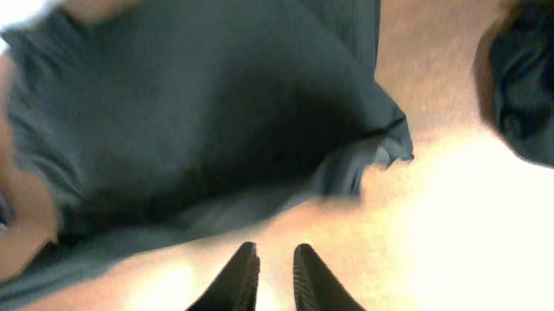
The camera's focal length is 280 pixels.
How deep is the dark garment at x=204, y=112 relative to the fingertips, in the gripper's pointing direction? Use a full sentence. The forward offset of the dark garment at x=204, y=112 from the gripper's fingertips along the approach axis is 13.1 inches.
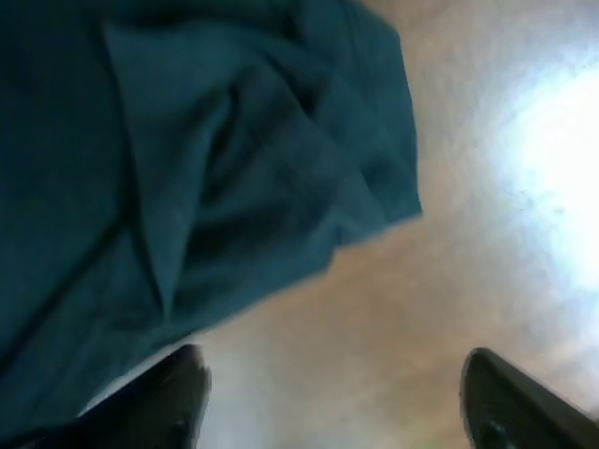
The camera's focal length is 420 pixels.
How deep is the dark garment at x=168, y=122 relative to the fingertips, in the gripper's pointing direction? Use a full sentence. The forward offset of the dark garment at x=168, y=122 from the gripper's fingertips along the approach axis is 4.2 inches.
